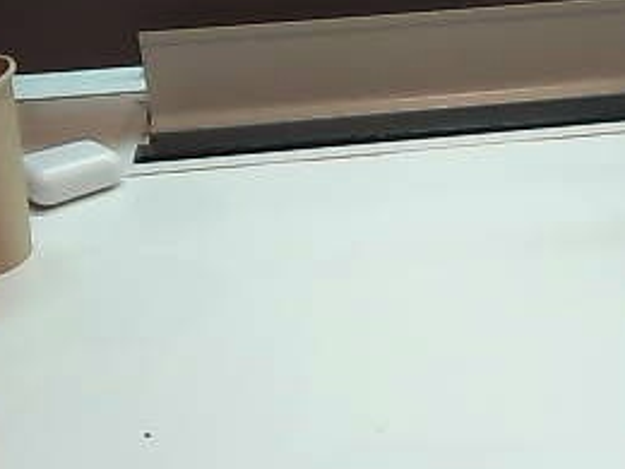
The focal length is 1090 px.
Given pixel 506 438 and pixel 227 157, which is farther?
pixel 227 157

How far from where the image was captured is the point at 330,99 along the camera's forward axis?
736mm

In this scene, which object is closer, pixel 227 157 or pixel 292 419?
pixel 292 419

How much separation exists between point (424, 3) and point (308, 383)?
39.1 centimetres

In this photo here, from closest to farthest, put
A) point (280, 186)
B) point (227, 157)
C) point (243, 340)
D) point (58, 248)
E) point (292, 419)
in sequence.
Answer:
point (292, 419) < point (243, 340) < point (58, 248) < point (280, 186) < point (227, 157)

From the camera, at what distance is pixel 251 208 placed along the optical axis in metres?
0.59

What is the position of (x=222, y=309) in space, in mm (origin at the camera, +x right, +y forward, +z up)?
(-40, 498, -33)

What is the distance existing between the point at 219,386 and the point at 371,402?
0.06 metres

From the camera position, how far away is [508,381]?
422 mm

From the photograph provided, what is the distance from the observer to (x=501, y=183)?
1.950ft

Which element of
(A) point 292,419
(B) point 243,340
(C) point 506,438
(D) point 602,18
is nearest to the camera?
(C) point 506,438

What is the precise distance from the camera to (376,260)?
52.5cm

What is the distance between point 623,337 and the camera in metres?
0.44

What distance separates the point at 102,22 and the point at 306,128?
168 mm

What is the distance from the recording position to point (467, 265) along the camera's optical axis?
0.51 m

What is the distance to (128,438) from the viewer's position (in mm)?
417

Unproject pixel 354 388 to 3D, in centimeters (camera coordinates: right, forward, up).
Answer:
(1.7, 43.0, -6.1)

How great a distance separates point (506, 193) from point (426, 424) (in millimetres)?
209

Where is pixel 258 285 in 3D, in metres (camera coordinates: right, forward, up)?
(-0.025, 0.516, -0.024)

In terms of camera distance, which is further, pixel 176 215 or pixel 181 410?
pixel 176 215

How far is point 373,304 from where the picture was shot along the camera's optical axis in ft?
1.60

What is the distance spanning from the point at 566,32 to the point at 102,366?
404 mm

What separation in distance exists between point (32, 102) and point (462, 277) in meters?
0.41
